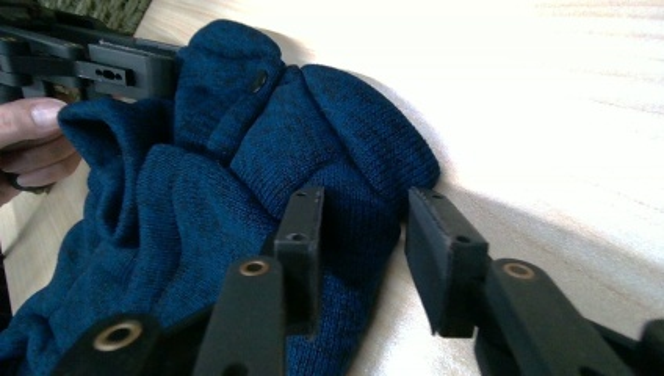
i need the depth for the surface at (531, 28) Maybe 4.3 in.
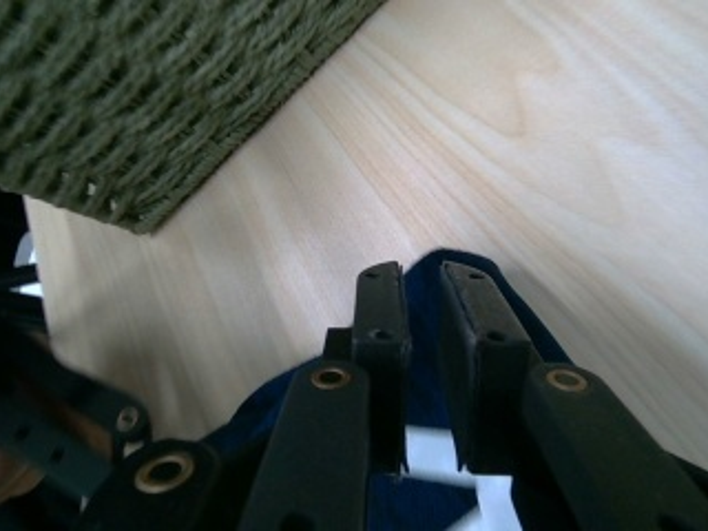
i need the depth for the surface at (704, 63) Maybe 5.0 in.
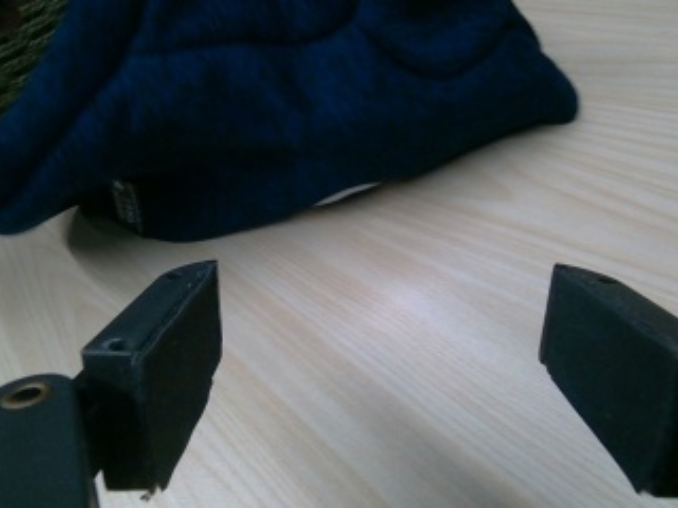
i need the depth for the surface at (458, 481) Maybe 5.6 in.
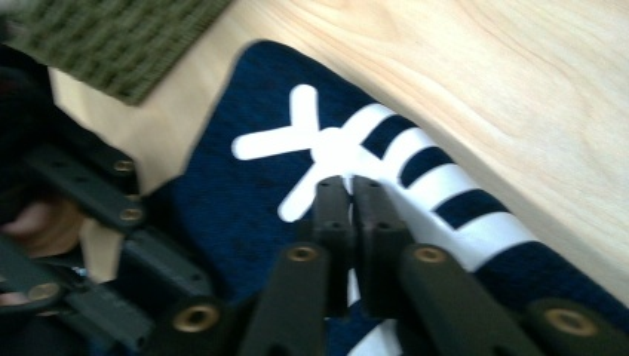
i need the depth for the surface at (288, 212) Maybe 5.0 in.
